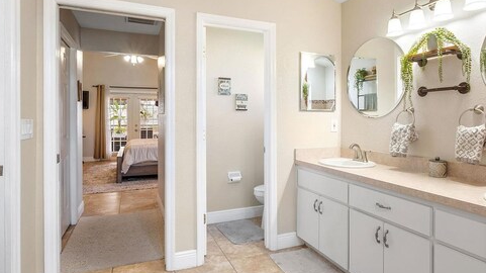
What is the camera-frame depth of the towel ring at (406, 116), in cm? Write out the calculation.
Edge pixels: (395, 117), (415, 117)
Actual span across the line of sight ≈ 15.6 cm
Span in the image = 415 - 395 = 20 px
Focal length ≈ 280 px
Depth = focal length * actual span / span in the image = 280 * 15.6 / 20 = 218.4 cm
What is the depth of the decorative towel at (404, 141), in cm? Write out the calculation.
Edge pixels: (403, 124), (403, 156)
Actual span across the line of sight ≈ 25.3 cm
Span in the image = 156 - 124 = 32 px
Depth = focal length * actual span / span in the image = 280 * 25.3 / 32 = 221.4 cm
